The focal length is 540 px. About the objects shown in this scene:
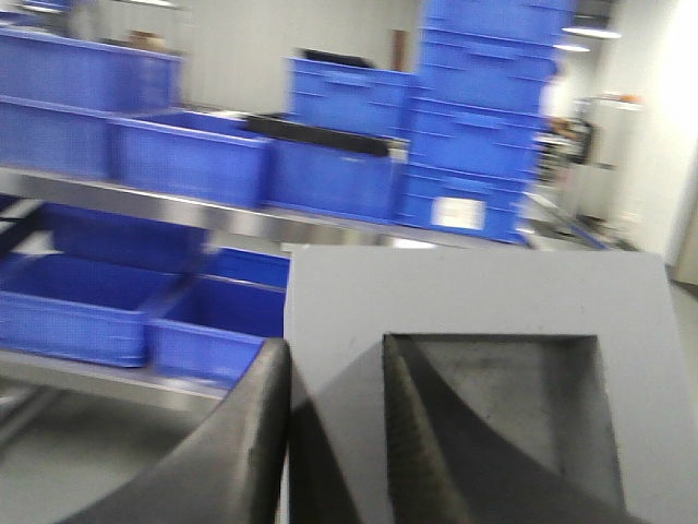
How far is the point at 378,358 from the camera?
0.114 m

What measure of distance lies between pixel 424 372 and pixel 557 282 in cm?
5.4

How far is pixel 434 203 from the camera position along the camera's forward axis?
1.296 m

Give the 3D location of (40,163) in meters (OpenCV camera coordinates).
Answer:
(-0.744, -0.195, 1.347)

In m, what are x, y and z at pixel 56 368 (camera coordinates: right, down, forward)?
(-0.715, 0.320, 1.368)

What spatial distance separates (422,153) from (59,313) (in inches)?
39.46

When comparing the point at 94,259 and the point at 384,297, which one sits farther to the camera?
the point at 94,259

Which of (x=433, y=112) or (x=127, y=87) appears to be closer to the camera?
(x=433, y=112)

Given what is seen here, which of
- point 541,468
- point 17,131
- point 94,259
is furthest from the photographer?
point 94,259

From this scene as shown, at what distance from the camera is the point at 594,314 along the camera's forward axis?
132 mm

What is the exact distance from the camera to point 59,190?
1.216 m

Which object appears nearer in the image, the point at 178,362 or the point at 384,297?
the point at 384,297

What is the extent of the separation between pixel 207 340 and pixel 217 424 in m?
1.326

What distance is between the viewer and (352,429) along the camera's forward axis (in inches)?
4.29

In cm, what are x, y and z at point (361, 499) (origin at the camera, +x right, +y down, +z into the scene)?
(0.4, 4.9, 10.4)

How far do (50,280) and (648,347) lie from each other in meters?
1.824

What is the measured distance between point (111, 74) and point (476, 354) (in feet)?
4.470

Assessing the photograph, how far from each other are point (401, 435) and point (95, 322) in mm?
1459

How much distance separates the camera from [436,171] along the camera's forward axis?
4.155ft

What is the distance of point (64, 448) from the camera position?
1.648 m

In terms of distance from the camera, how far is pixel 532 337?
13.3cm

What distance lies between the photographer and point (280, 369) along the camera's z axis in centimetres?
10.7

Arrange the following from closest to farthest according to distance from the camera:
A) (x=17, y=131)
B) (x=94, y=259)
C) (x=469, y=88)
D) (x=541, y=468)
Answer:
(x=541, y=468) → (x=469, y=88) → (x=17, y=131) → (x=94, y=259)
